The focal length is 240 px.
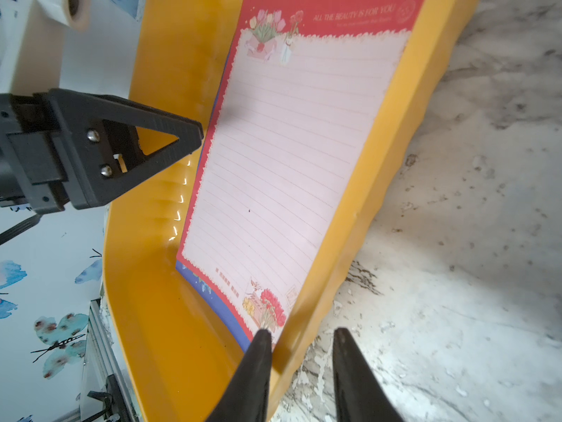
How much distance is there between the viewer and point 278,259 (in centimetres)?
16.8

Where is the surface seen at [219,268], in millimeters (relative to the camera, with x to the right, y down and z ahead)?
(-54, 48, 217)

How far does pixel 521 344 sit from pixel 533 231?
0.155 feet

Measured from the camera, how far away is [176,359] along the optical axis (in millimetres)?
220

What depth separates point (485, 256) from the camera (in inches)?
4.21

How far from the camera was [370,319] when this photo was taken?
144mm

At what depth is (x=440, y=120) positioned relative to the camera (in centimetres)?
12.0

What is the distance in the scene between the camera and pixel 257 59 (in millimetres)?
182

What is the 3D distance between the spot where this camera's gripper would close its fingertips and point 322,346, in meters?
0.08

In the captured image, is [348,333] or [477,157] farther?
[477,157]

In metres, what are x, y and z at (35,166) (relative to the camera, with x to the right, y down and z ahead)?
(-0.130, -0.022, 0.134)

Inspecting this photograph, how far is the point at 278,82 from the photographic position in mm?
167

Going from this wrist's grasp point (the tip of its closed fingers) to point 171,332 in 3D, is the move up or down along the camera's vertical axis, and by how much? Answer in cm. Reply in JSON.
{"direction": "down", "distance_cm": 6.0}

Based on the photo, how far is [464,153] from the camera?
11.3cm

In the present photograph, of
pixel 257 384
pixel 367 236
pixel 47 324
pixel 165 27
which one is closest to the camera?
pixel 257 384

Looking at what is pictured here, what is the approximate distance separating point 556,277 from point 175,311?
0.946 ft

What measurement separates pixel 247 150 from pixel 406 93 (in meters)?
0.14

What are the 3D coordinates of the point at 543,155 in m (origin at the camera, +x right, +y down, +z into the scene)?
(0.114, -0.022, 0.094)

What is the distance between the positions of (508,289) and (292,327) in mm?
100

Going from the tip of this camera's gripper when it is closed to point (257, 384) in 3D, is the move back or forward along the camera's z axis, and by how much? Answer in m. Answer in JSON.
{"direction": "back", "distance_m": 0.026}

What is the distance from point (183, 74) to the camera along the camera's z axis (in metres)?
0.22

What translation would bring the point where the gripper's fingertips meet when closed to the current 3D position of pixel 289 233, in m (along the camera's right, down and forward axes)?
(0.000, -0.036, 0.066)

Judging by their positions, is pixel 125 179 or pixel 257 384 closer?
pixel 257 384

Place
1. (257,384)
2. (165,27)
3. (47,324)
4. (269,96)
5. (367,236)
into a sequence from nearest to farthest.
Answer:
(257,384), (367,236), (269,96), (165,27), (47,324)

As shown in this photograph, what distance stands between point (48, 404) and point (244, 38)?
2.848 ft

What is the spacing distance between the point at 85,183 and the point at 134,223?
136 millimetres

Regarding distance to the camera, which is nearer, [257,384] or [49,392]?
[257,384]
